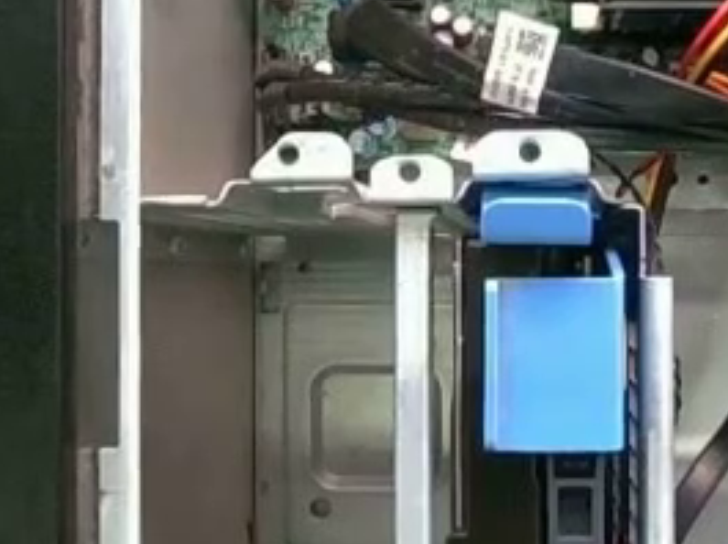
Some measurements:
Point (243, 342) is how far from the camera?

approximately 0.308 m

Point (421, 542) is how far from the camera?

approximately 0.167 m

Point (103, 333) is how far from the camera?

approximately 0.159 m

Point (548, 155) is how far from the camera?

approximately 0.159 m

Point (81, 303) is how far from the camera?

approximately 0.158 m

Point (649, 309) is how far from the camera?

approximately 0.169 m

Give me the depth of point (42, 542).

approximately 0.155 m

